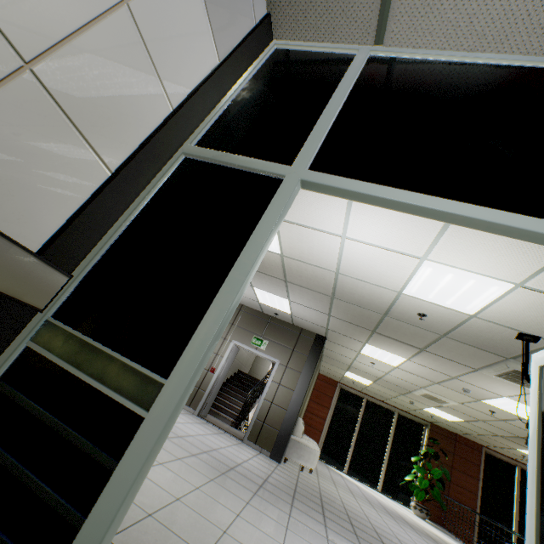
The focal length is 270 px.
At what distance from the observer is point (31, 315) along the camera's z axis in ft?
3.58

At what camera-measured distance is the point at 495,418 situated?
294 inches

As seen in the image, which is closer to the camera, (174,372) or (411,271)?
(174,372)

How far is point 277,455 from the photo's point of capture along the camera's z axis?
6535 millimetres

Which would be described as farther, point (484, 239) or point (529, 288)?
point (529, 288)

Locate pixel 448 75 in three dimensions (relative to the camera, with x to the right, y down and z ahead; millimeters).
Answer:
(1045, -1166, 1612)

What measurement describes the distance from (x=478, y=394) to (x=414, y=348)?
2.37 metres

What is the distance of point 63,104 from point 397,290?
426 centimetres

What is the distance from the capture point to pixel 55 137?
1000 millimetres

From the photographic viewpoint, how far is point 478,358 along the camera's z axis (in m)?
4.92

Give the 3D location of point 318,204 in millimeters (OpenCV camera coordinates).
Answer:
(566, -826, 3324)

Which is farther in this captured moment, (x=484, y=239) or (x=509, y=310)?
(x=509, y=310)

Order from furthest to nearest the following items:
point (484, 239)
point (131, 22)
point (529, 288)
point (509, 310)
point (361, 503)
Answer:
point (361, 503)
point (509, 310)
point (529, 288)
point (484, 239)
point (131, 22)

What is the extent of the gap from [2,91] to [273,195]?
98 cm

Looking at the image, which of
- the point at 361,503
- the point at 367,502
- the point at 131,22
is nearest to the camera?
the point at 131,22

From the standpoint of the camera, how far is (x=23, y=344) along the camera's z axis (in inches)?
41.6

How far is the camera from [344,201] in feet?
10.2

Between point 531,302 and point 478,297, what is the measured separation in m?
0.49

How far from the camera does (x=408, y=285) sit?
3.94 m

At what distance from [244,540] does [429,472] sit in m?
11.7

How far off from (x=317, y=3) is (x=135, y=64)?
1.34m

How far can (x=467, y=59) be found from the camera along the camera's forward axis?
1.64 m

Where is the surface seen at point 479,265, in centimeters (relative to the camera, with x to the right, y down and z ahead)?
(233, -7, 305)
